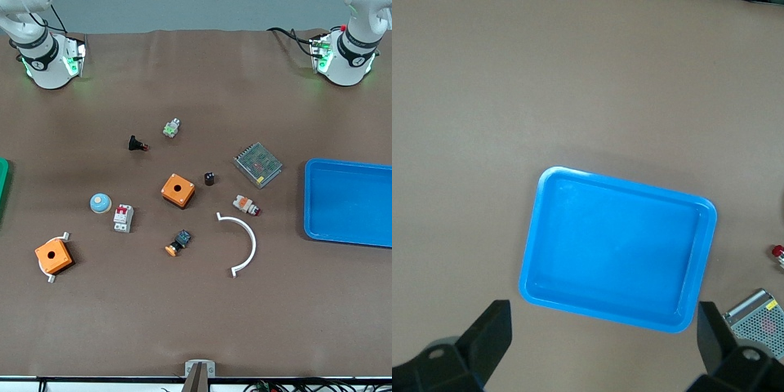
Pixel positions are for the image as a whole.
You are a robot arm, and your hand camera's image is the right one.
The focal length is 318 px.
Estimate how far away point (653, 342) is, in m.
0.632
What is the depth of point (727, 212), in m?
0.617
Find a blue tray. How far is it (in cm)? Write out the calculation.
Location: (544, 184)
Endpoints: (528, 231), (705, 269)
Apparent span = √((705 − 528)² + (269 − 231)²) = 181 px
Physical span ≈ 33.7 cm
Distance from the camera = focal length × physical span / apparent span = 318 × 33.7 / 181 = 59.2 cm
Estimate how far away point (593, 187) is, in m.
0.606
